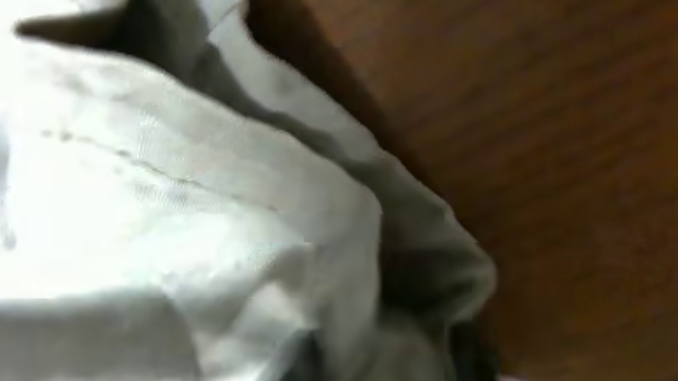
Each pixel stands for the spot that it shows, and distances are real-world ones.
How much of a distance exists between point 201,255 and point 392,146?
0.043 m

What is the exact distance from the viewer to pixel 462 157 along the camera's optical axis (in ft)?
0.293

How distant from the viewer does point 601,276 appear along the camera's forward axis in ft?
0.278

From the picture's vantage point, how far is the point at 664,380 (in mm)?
85

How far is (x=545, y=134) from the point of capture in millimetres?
82

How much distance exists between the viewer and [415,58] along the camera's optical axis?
8.8 cm

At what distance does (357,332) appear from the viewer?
3.62 inches

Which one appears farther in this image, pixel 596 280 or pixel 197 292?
pixel 197 292

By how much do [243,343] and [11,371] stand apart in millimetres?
73

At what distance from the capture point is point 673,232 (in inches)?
3.07

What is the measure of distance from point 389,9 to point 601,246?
49 millimetres

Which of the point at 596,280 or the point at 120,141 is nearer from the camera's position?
the point at 596,280

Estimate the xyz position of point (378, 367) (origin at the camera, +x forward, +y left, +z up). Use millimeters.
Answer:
(93, -7, -29)

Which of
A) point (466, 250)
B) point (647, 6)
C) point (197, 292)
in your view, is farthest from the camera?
point (197, 292)

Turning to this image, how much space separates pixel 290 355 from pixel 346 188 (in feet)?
0.088

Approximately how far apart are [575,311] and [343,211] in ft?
0.131

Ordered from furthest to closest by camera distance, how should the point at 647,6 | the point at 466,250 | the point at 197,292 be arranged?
the point at 197,292 → the point at 466,250 → the point at 647,6

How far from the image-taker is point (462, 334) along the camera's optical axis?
92 mm

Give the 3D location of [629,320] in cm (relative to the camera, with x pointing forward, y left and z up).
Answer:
(8.5, -4.4, -2.0)

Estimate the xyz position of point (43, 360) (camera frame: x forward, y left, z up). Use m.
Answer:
(0.140, 0.068, -0.039)

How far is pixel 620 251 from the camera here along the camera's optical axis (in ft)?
0.270

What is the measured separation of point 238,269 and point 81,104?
42 mm
